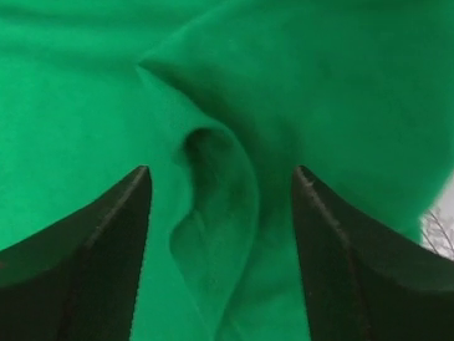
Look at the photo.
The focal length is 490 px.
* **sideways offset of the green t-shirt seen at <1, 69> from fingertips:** left 10 cm
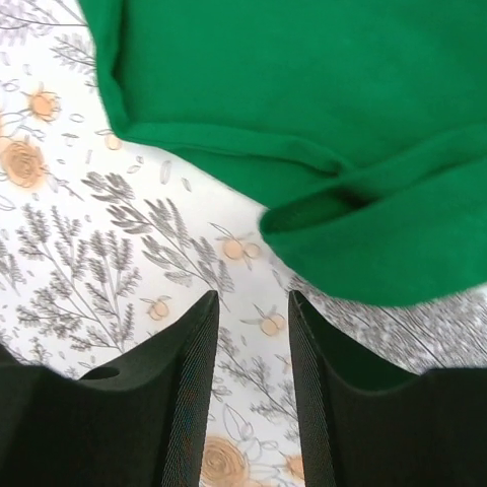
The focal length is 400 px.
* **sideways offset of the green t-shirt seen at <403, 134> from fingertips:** right 7 cm
